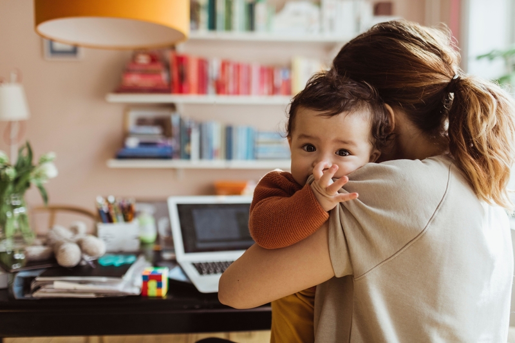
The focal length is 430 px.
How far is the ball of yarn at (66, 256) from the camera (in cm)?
128.1
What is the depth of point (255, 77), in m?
3.24
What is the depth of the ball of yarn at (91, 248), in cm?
135.7
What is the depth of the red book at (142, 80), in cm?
314.8
